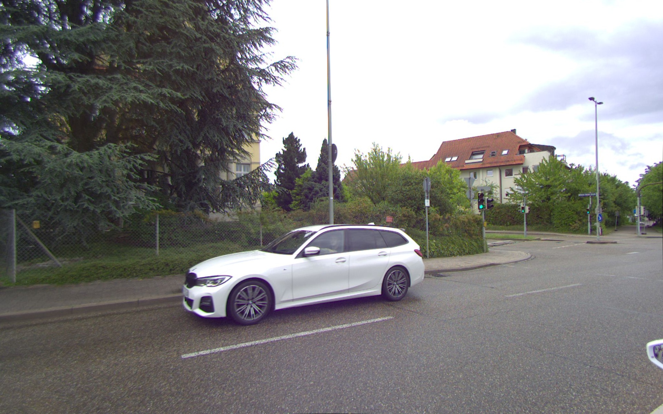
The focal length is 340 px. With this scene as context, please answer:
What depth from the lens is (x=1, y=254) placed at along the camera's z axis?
857 cm

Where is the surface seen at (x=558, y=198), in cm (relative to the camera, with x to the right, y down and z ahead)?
(2535, -118, 3848)

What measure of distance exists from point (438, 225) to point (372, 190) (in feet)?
22.5

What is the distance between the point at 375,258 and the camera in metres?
6.30

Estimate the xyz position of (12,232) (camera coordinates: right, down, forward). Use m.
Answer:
(-6.88, 0.48, 7.27)

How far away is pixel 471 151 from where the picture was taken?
54.6 meters

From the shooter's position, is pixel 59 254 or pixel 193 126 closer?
pixel 59 254

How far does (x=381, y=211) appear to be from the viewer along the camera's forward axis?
14.5 m

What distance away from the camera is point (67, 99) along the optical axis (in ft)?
25.6

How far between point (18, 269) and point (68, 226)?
4.33 ft

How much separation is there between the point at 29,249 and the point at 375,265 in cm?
945

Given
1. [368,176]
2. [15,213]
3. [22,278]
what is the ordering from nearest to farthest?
[22,278] < [15,213] < [368,176]

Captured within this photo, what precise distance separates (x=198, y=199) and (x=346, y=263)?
809 centimetres

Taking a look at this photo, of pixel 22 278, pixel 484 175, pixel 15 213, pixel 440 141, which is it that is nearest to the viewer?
pixel 22 278

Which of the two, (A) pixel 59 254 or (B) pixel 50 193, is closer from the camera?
(B) pixel 50 193

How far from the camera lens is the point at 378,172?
1971 centimetres

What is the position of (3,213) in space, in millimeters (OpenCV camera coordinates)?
(-7907, 78, 8127)

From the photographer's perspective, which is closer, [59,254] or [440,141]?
[59,254]

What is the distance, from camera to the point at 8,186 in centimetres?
847

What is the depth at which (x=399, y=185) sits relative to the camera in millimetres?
15866

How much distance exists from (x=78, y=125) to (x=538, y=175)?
1585 inches

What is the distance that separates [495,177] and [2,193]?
51.9 metres

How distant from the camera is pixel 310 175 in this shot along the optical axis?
23031 millimetres
